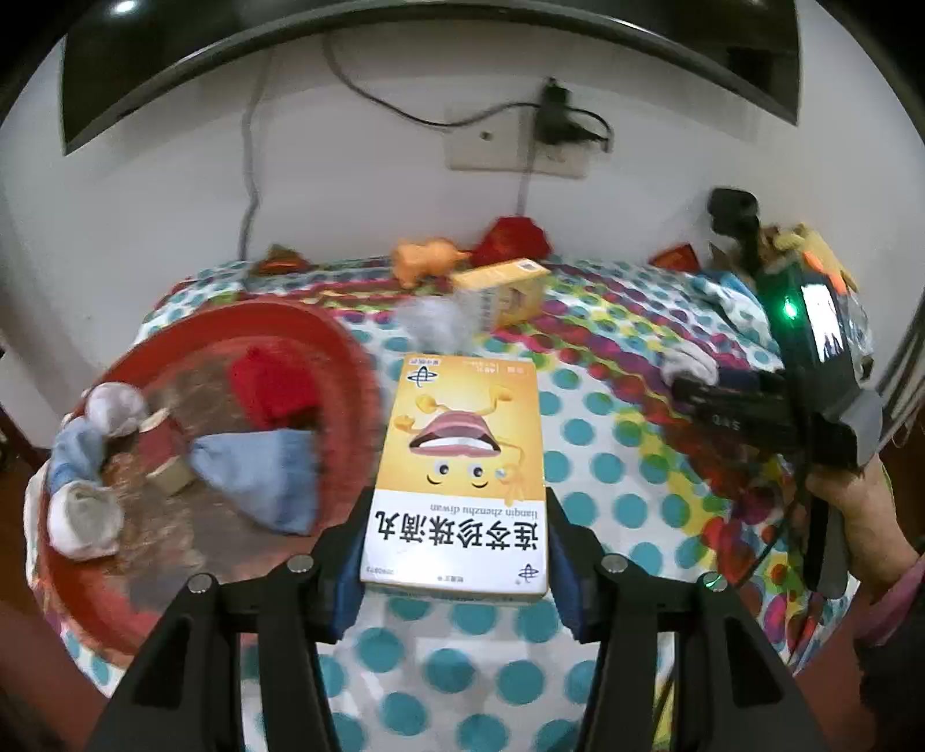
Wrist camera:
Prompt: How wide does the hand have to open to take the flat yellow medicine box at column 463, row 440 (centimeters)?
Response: 4.8 cm

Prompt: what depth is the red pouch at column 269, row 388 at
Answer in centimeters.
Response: 20.0 cm

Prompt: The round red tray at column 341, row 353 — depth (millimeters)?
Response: 252 mm

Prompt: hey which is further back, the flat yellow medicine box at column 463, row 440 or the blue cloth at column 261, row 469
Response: the blue cloth

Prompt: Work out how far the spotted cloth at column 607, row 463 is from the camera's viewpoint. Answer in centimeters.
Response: 21.6 cm

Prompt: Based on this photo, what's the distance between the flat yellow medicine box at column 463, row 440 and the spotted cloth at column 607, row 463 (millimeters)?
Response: 149 mm

